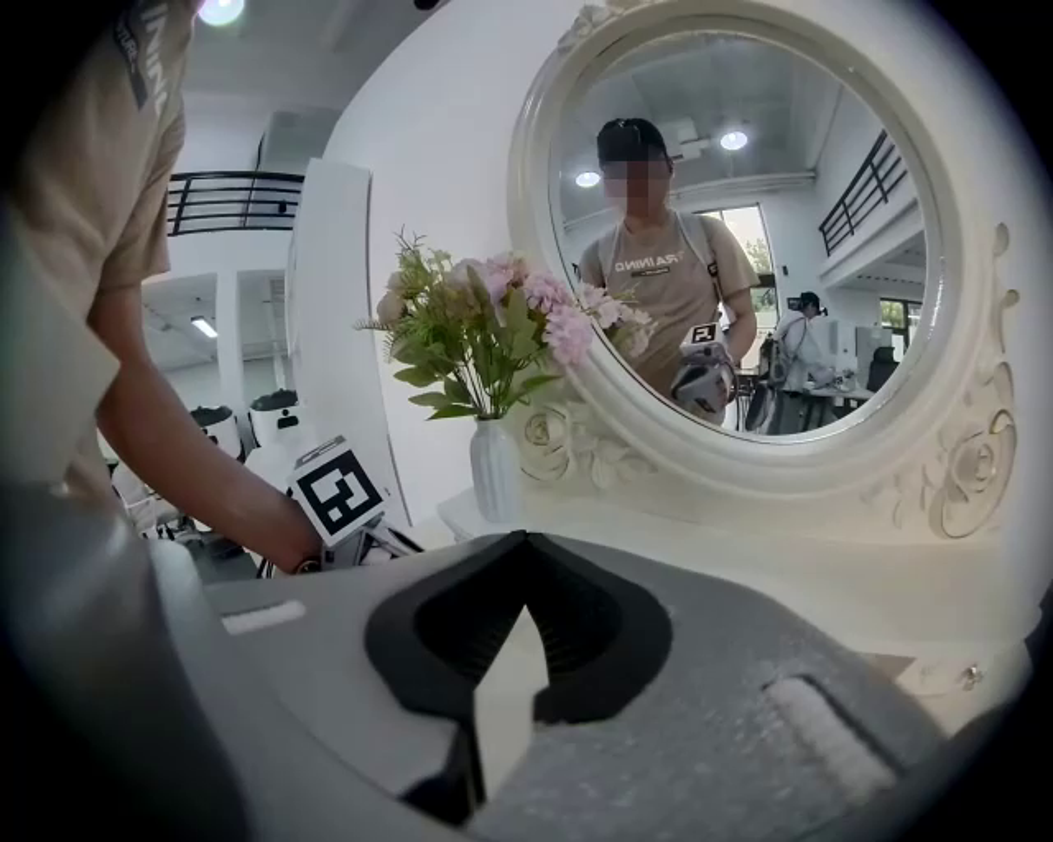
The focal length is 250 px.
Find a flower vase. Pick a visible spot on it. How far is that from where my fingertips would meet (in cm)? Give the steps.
Where the fingertips would meet: at (512, 530), depth ≈ 10.7 cm
Flower vase: at (496, 454), depth ≈ 26.8 cm
Forward = object depth - fingertip depth = 26.8 - 10.7 = 16.1 cm
Right of the fingertips ≈ -2.8 cm
Down from the fingertips ≈ -0.7 cm
Total distance = √(forward² + right² + down²) = √(16.1² + (-2.8)² + (-0.7)²) = 16.4 cm
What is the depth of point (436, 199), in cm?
42.1
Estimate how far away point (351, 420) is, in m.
0.734
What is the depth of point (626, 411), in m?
0.242
